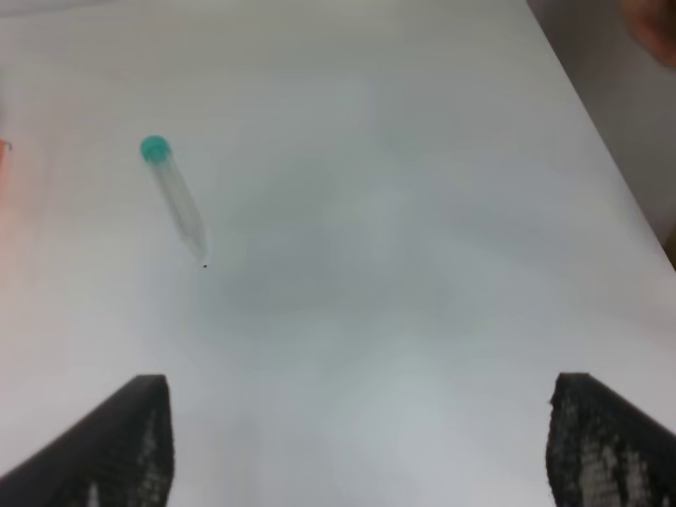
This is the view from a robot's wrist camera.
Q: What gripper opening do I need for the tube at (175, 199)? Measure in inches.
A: The tube at (175, 199): about 0.8 inches.
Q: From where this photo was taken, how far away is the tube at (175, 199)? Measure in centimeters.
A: Close to 48.3 centimeters.
